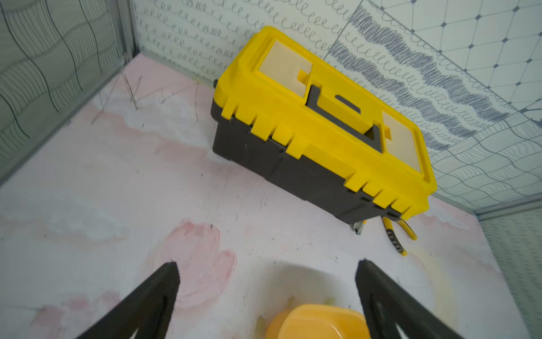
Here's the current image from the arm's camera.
Can you tell how far the yellow-and-black toolbox @ 322,131 is from the camera? The yellow-and-black toolbox @ 322,131 sits about 24.3cm away.
Report the depth value at the spot at 284,210. I'd estimate 36.7cm.
Estimate depth: the spot at 141,101. I'd estimate 36.0cm.
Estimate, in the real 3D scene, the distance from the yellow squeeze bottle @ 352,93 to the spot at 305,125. This photo doesn't show any yellow squeeze bottle.
